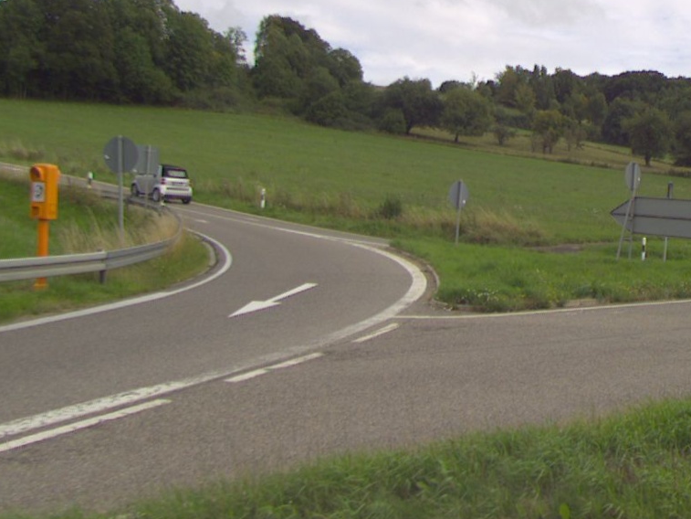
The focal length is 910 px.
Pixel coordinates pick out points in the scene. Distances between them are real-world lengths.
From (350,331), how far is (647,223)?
1315 cm

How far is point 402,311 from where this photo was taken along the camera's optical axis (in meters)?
14.7

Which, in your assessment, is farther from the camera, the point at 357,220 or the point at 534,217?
the point at 534,217

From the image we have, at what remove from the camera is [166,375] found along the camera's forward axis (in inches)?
351

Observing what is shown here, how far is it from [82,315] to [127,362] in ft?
13.4

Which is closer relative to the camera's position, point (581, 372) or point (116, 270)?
point (581, 372)

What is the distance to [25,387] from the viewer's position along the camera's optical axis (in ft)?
27.2

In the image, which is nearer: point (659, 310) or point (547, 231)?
point (659, 310)

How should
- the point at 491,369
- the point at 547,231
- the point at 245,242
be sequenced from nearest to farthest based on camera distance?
1. the point at 491,369
2. the point at 245,242
3. the point at 547,231

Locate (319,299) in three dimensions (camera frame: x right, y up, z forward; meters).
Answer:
(-0.41, -0.66, 16.07)

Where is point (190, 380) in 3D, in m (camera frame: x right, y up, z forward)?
(-1.38, -1.06, 8.58)

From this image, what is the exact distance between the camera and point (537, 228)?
3486 centimetres

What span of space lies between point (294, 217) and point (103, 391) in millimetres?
30136

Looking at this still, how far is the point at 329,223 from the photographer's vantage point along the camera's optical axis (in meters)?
36.8

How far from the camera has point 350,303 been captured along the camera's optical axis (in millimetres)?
15423

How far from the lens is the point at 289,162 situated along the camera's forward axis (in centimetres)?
7777

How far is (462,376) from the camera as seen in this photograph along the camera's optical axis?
874 cm

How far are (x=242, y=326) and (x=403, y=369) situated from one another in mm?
4109

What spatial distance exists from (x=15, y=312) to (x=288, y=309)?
3873 mm

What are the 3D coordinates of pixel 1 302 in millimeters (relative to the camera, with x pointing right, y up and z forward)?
(-4717, -564, 13464)

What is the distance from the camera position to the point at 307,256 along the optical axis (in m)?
23.8

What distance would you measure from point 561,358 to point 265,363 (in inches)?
126

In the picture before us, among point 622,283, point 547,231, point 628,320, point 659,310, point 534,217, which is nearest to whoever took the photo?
point 628,320
